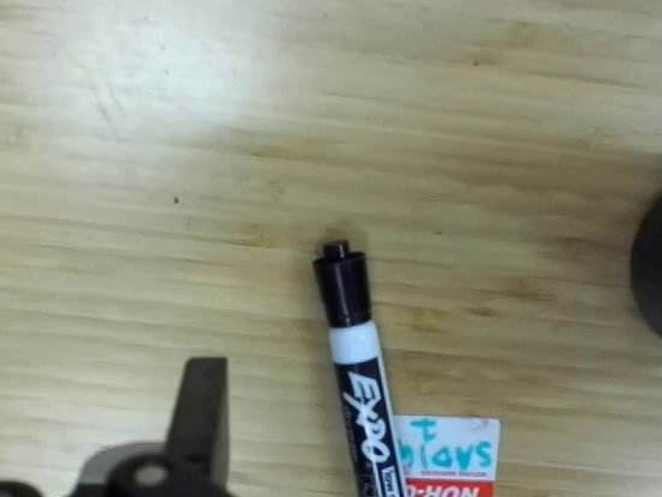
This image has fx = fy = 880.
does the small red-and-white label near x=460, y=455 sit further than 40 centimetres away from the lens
no
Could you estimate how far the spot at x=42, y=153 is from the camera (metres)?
0.292 metres.
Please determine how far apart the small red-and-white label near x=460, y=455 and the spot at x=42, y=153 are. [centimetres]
Around 18.2 centimetres, point to point.
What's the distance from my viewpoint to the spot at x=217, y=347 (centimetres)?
Around 30.7 centimetres.
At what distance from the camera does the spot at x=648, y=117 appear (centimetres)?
The camera is 30.6 centimetres from the spot at x=648, y=117.
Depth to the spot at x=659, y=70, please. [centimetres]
Depth: 30.4 centimetres.
